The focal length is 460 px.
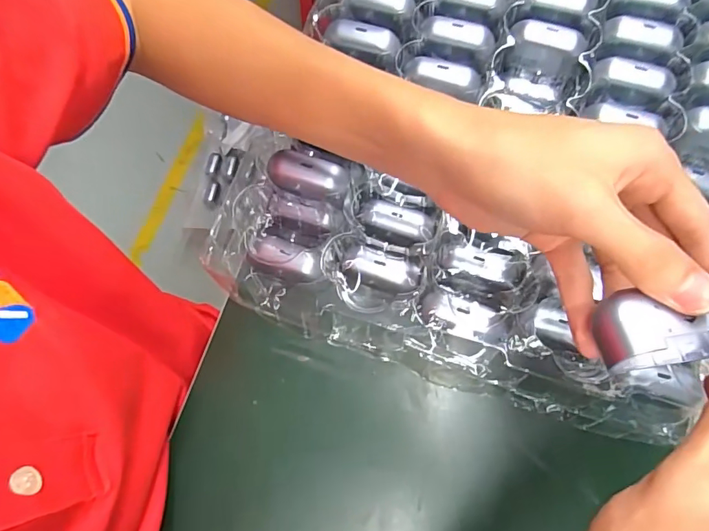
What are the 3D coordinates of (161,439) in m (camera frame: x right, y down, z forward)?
(-0.124, 0.113, 0.306)

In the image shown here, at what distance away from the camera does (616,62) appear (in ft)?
1.06

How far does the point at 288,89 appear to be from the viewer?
0.25m

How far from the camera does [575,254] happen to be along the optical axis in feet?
0.70

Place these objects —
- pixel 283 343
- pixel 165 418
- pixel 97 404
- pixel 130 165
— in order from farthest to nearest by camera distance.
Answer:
1. pixel 130 165
2. pixel 283 343
3. pixel 165 418
4. pixel 97 404

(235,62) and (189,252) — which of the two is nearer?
(235,62)

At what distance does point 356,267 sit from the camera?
1.080 ft

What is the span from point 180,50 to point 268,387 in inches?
9.15

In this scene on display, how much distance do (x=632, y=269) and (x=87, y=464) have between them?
0.839ft

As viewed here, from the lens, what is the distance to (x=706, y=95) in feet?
1.03

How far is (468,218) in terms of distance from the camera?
0.23 metres

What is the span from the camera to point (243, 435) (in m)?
0.33

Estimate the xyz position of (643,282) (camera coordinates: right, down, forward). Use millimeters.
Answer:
(113, 7, 172)

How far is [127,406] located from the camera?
0.26 metres

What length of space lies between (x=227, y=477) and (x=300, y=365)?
0.09m

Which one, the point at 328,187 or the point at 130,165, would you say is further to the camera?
the point at 130,165

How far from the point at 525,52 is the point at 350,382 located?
0.927 ft

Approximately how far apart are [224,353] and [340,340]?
0.287 feet

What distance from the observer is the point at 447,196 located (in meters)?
0.22

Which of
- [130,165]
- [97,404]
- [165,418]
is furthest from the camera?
[130,165]

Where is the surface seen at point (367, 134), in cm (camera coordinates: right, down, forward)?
(0.7, -6.4, 22.7)

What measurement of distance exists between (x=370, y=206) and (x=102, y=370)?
0.20 m

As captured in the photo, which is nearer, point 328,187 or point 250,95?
point 250,95
